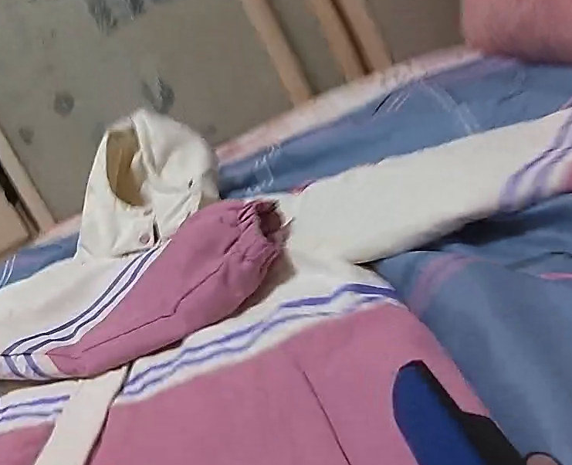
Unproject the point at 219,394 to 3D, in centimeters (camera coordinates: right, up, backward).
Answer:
(-4.0, -10.4, -29.2)

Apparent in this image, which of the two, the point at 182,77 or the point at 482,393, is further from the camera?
the point at 182,77

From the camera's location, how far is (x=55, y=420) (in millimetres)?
336

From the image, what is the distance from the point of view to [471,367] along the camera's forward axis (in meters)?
0.231

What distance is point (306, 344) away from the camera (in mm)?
300

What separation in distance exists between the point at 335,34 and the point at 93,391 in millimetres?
1013

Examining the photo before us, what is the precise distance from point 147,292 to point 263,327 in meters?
0.138

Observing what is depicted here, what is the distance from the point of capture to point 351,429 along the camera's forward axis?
220 mm

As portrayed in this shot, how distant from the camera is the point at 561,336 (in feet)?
0.707

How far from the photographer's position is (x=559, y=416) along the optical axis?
0.176 m

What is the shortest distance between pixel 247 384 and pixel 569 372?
19.0cm

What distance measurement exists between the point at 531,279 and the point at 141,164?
1.863 feet

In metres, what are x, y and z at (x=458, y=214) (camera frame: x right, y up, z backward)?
(0.132, 0.013, -0.347)

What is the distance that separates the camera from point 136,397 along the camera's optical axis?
12.98 inches

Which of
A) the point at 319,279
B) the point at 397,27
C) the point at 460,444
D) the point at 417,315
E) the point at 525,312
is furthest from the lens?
the point at 397,27

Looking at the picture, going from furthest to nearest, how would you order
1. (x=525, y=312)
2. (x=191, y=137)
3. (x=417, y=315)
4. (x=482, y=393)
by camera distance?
(x=191, y=137)
(x=417, y=315)
(x=525, y=312)
(x=482, y=393)

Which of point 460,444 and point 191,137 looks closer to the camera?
point 460,444

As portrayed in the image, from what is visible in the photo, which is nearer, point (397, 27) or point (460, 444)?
point (460, 444)

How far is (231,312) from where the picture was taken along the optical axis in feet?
1.254

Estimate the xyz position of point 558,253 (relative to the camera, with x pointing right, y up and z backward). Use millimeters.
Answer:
(193, -14, -295)

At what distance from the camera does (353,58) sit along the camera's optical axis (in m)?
1.134

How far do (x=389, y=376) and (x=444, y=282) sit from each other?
83mm

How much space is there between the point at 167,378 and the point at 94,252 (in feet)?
1.087
